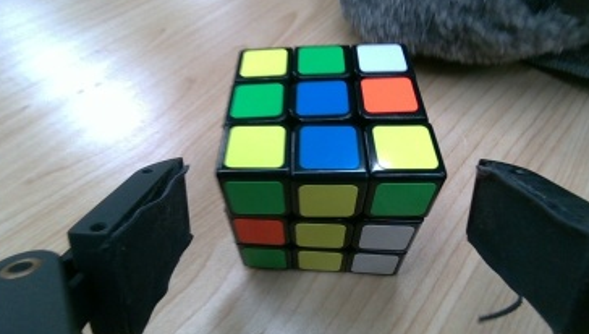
Give the depth of the puzzle cube located at <330, 158> relative to the camera. Round it.
Around 3 inches.

Give the depth of the spot at <305, 295> relative to the camera. Round it.
Estimated at 5 inches.

Guess how far the spot at <363, 7> is from the lens. Round it.
I'd say 7 inches.

Between the spot at <28, 206> and the spot at <233, 158>, which is further from where the shot was taken?
The farther one is the spot at <28, 206>.

How do the spot at <583, 253> and the spot at <426, 8> compare, which is closer to the camera?
The spot at <583, 253>, by the look of it.

From this vantage point, how far off is the spot at <387, 166>? Round it.
I'd estimate 3 inches.

